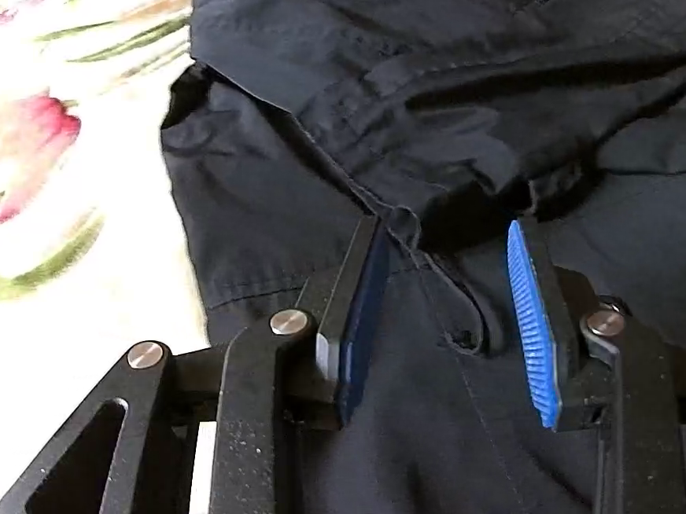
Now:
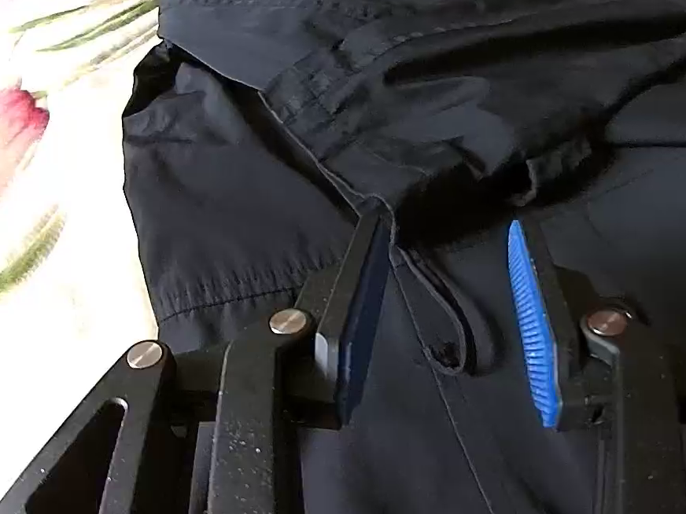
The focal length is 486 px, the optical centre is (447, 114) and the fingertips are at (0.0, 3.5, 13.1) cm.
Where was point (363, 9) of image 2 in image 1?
[384, 43]
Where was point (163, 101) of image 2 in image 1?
[199, 117]
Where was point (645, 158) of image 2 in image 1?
[630, 182]
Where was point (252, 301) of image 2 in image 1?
[297, 293]
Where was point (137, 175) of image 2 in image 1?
[184, 183]
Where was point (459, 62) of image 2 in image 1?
[472, 94]
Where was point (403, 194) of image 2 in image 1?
[426, 207]
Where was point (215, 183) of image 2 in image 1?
[259, 193]
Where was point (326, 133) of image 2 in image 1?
[354, 152]
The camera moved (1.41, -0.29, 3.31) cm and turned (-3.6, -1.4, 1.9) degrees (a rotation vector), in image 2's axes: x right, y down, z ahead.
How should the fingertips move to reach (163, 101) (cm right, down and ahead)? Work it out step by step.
Match in image 1: (199, 117)
Lens distortion: too large to triangulate
Estimated depth ≈ 23.1 cm
Right of the camera ≈ -15.4 cm
Down from the camera ≈ -0.7 cm
Offset = (right, down, depth) - fingertips = (-15.4, -0.7, 23.1) - (0.0, 3.5, 13.1) = (-15.4, -4.2, 10.0) cm
Between the fingers? no
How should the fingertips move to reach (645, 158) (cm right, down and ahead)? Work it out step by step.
Match in image 1: (630, 182)
Lens distortion: too large to triangulate
Estimated depth ≈ 21.2 cm
Right of the camera ≈ 9.2 cm
Down from the camera ≈ 2.0 cm
Offset = (right, down, depth) - fingertips = (9.2, 2.0, 21.2) - (0.0, 3.5, 13.1) = (9.2, -1.5, 8.1) cm
Between the fingers? no
